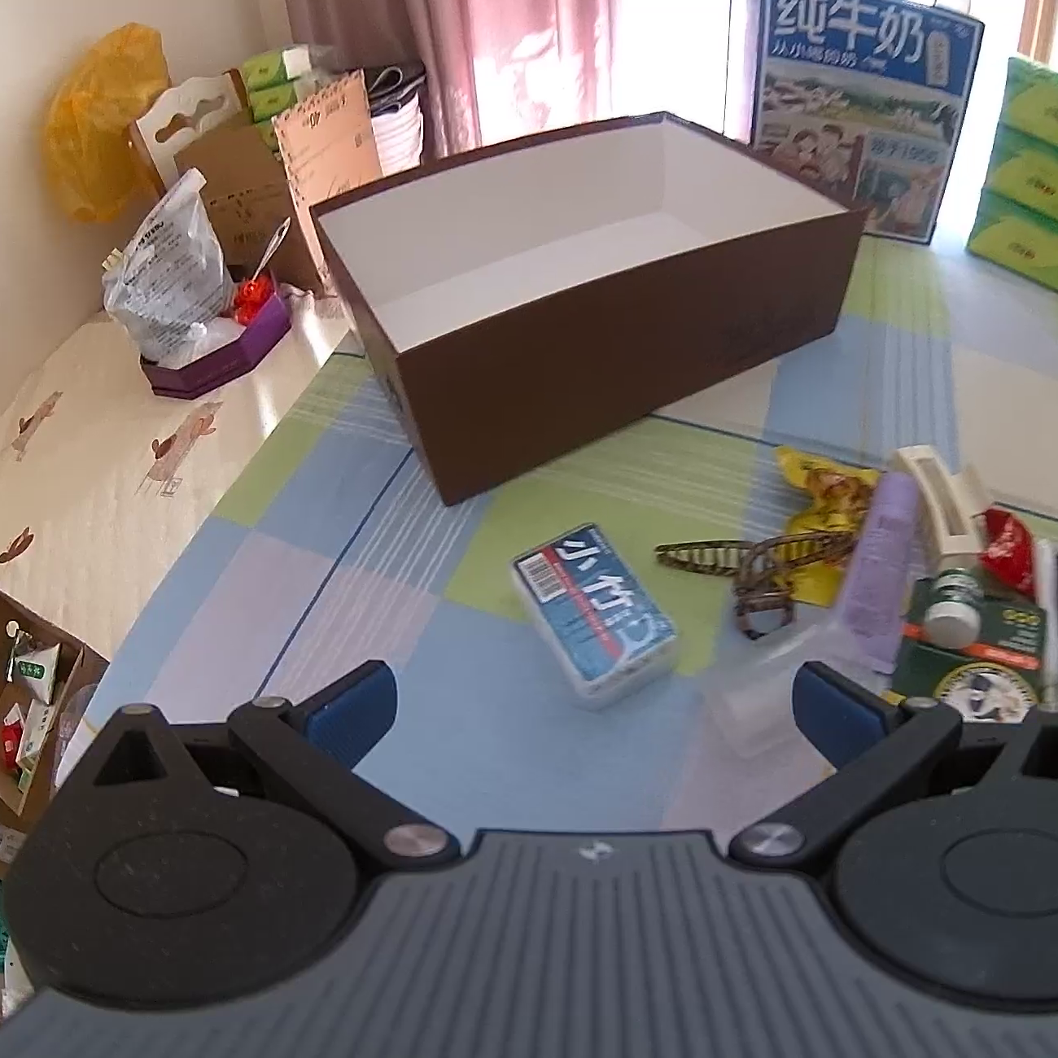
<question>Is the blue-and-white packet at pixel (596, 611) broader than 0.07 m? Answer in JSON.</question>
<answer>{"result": false}</answer>
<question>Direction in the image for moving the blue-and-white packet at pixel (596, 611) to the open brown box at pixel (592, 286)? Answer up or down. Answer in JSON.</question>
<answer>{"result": "up"}</answer>
